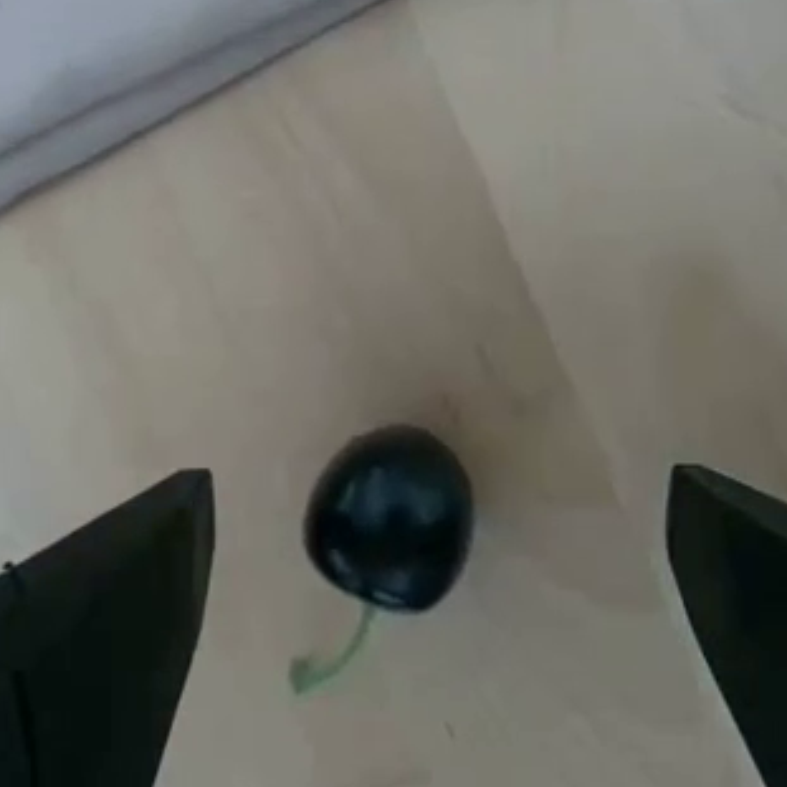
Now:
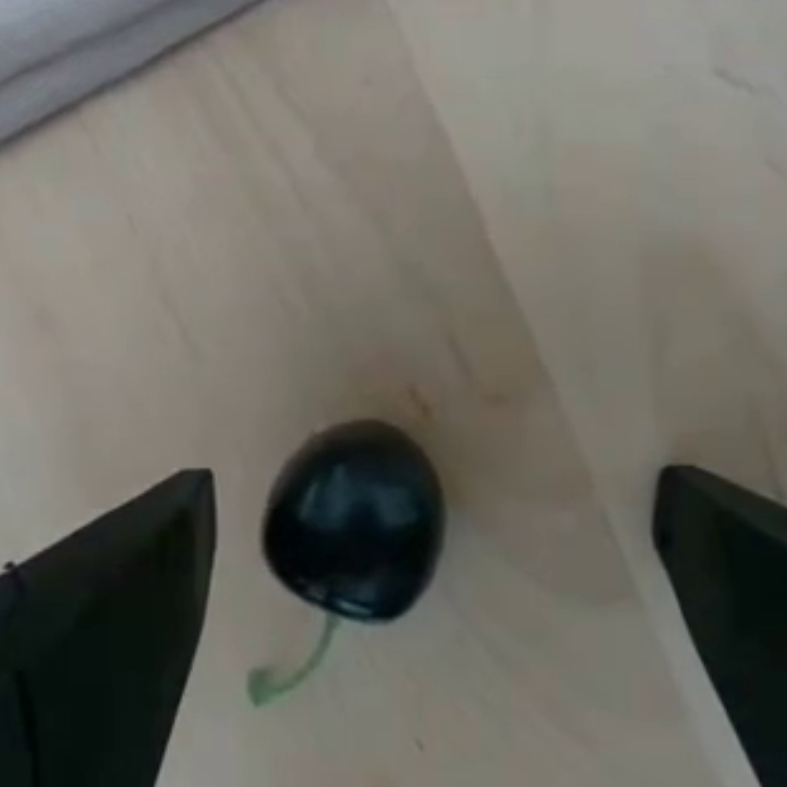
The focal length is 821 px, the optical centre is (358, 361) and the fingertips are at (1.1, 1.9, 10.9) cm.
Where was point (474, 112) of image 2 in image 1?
[501, 141]
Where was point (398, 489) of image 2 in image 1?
[431, 489]
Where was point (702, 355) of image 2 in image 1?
[712, 364]
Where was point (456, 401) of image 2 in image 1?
[484, 408]
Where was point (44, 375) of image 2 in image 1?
[111, 383]
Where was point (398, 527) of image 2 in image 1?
[429, 524]
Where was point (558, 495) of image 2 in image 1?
[578, 494]
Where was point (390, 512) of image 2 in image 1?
[423, 510]
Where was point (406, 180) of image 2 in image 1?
[437, 204]
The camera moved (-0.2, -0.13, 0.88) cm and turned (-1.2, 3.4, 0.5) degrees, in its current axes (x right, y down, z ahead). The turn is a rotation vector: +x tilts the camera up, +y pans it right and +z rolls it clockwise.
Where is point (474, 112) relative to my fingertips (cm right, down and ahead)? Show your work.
Match in image 1: (501, 141)
Lens distortion: small
Corrected for the turn = (501, 141) rotated by (1.2, -3.4, -0.5) degrees = (450, 123)
Disparity in x = 450 - 474 = -24 px
Pixels from centre = 450 - 358 = 92 px
Depth = (focal length * move right - pixels from centre * move ahead) / disparity = (821 * (-0.2) - 92 * 0.88) / (-24) = (-164.2 - 80.96) / (-24) = -245.16 / (-24) = 10.2 cm
Right of the camera = (x - centre x) * depth / focal length = (474 - 358) * 10.2 / 821 = 1.4 cm
Down from the camera = (y - centre y) * depth / focal length = (112 - 361) * 10.2 / 821 = -3.1 cm
From the fingertips = (right, down, depth) - fingertips = (1.4, -3.1, 10.2) - (1.1, 1.9, 10.9) = (0.3, -5.0, -0.7) cm
If I closed now, would that point be between the fingertips? no
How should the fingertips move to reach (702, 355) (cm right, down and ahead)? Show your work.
Match in image 1: (712, 364)
Lens distortion: small
Corrected for the turn = (712, 364) rotated by (1.2, -3.4, -0.5) degrees = (656, 344)
Disparity in x = 656 - 702 = -46 px
Pixels from centre = 656 - 358 = 298 px
Depth = (focal length * move right - pixels from centre * move ahead) / disparity = (821 * (-0.2) - 298 * 0.88) / (-46) = (-164.2 - 262.24) / (-46) = -426.44 / (-46) = 9.3 cm
Right of the camera = (x - centre x) * depth / focal length = (702 - 358) * 9.3 / 821 = 3.9 cm
Down from the camera = (y - centre y) * depth / focal length = (355 - 361) * 9.3 / 821 = -0.1 cm
From the fingertips = (right, down, depth) - fingertips = (3.9, -0.1, 9.3) - (1.1, 1.9, 10.9) = (2.8, -2.0, -1.6) cm
If I closed now, would that point be between the fingertips? no
